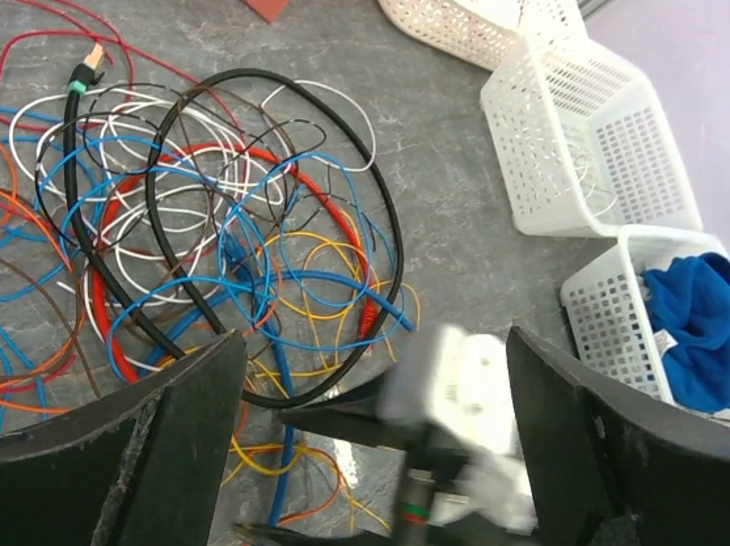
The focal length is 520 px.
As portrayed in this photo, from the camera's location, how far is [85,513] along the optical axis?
69mm

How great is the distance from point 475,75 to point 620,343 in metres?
0.376

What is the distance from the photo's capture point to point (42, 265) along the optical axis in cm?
29.0

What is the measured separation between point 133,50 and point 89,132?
0.273 feet

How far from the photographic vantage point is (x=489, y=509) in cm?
23.0

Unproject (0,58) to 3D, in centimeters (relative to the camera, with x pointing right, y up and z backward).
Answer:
(-21.5, 12.7, -30.8)

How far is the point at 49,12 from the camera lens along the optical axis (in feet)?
1.125

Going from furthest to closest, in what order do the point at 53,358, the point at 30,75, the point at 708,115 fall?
1. the point at 708,115
2. the point at 30,75
3. the point at 53,358

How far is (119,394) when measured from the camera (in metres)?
0.097

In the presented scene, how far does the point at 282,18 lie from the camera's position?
47.5cm

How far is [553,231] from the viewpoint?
0.577 meters

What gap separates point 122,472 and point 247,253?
29.7 centimetres

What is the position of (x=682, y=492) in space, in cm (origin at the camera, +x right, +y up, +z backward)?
(3.9, -2.7, -6.1)

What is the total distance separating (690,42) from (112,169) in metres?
0.843

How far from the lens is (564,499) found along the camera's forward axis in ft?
0.333

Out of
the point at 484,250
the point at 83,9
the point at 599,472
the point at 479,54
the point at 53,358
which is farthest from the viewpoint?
the point at 479,54

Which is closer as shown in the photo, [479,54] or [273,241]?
[273,241]

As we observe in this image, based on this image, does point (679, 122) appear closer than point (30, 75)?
No

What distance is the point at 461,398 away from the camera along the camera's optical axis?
180 millimetres

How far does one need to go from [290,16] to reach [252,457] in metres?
0.390

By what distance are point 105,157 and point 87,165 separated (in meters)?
0.013

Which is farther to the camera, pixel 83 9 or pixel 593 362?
pixel 593 362

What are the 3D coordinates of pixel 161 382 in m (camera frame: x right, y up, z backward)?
(-0.040, -0.022, -0.102)
